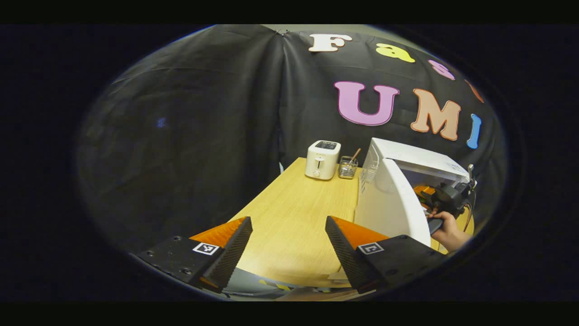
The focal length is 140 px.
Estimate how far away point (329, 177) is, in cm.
60.1
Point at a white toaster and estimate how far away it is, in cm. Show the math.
Pixel: (324, 150)
Edges: (306, 157), (337, 162)
Size in the image = √((337 - 306)² + (162 - 157)²) = 31 px
True size ≈ 12.6 cm
Distance = focal length · true size / size in the image = 140 · 12.6 / 31 = 56.9 cm
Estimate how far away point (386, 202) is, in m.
0.20
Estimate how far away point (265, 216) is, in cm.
39.3
